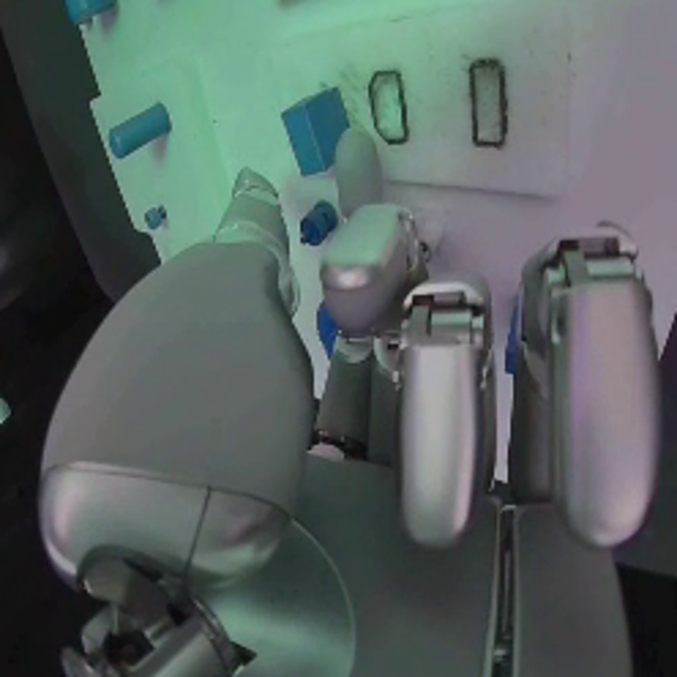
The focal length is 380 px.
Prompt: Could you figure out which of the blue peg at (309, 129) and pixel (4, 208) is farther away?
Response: It's pixel (4, 208).

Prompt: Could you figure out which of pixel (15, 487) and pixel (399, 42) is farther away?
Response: It's pixel (15, 487).

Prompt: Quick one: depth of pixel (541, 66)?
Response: Around 3.7in.

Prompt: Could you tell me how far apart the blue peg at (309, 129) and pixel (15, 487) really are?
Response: approx 40.2in

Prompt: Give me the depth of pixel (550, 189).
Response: Depth: 4.5in.

